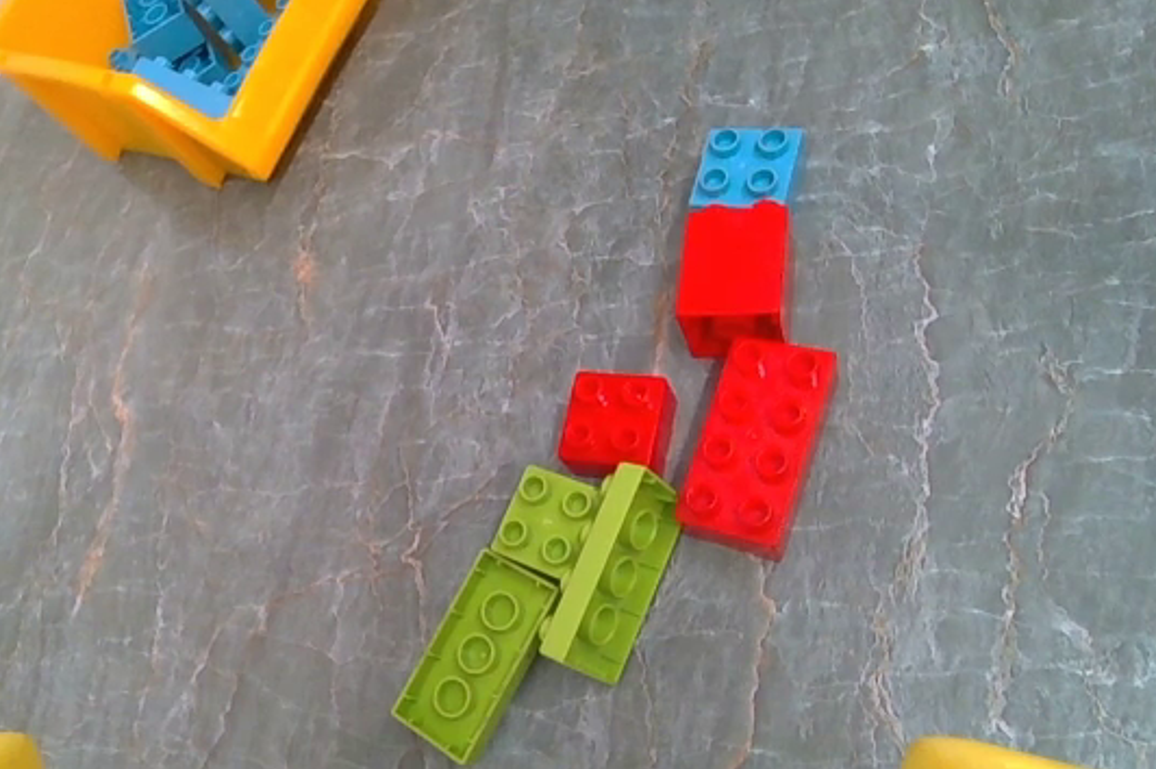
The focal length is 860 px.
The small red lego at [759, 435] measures 0.032 metres across.
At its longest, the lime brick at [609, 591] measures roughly 0.063 metres.
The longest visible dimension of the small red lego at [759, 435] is 0.064 metres.
